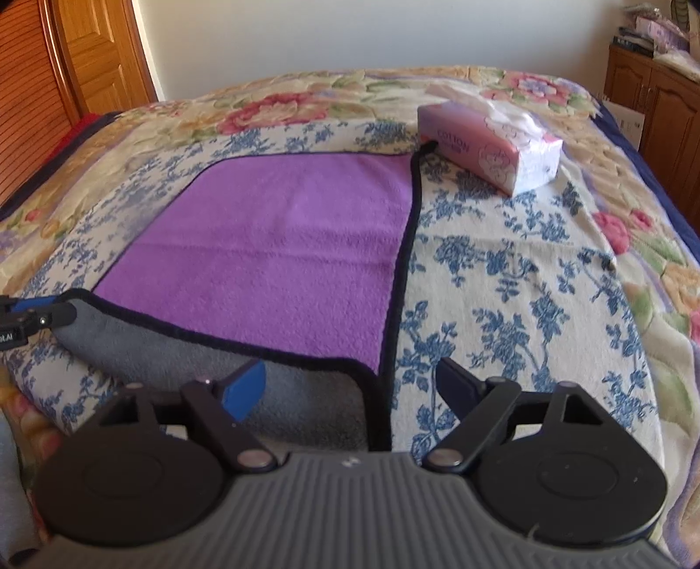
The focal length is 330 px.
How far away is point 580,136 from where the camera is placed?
452 millimetres

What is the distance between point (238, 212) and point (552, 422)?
31.0 cm

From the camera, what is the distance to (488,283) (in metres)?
0.221

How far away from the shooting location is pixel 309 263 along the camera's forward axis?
9.56 inches

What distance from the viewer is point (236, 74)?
55.82 inches

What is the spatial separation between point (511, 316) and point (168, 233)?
1.057 feet

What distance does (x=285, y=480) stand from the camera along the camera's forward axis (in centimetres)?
4.9

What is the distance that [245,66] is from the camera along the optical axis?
1.382m

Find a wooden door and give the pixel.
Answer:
(92, 53)

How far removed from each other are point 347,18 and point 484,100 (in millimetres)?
1384

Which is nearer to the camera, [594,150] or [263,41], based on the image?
[594,150]

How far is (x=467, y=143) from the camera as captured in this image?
1.000 ft

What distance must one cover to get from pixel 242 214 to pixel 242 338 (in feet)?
0.487

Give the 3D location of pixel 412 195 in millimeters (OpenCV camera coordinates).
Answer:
(58, -87, 297)

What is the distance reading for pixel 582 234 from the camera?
24.9 cm

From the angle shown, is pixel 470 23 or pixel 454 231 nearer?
pixel 454 231

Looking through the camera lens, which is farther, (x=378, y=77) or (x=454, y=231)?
(x=378, y=77)

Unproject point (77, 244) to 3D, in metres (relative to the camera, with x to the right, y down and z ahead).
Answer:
(-0.382, -0.059, 0.327)
